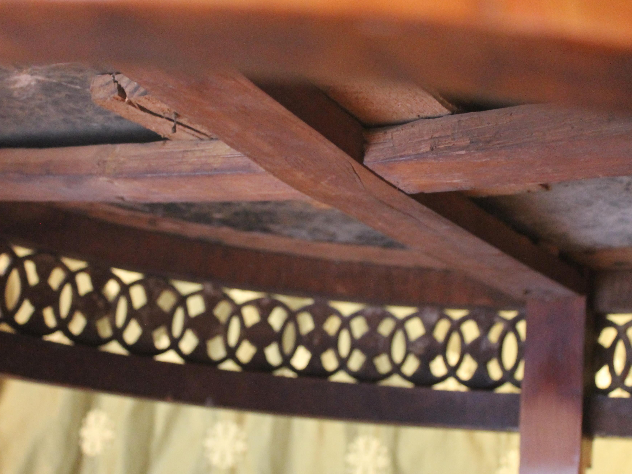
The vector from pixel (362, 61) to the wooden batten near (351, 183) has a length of 12.1 inches.
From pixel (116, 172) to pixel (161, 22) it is 14.9 inches.
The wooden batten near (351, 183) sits 24.0 inches from the camera.
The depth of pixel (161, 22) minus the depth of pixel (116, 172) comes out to -14.5 inches.
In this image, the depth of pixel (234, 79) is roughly 19.4 inches.
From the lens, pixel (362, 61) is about 12.0 inches away.
